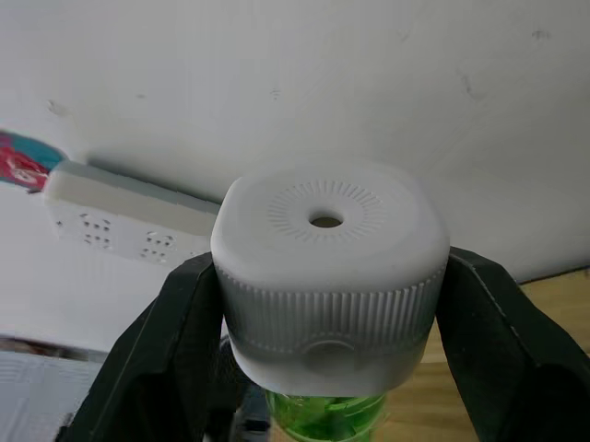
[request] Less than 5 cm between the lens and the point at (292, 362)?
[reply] no
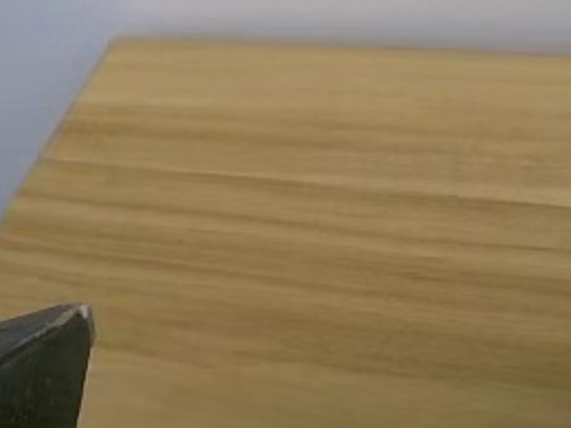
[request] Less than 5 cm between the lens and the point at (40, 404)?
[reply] no
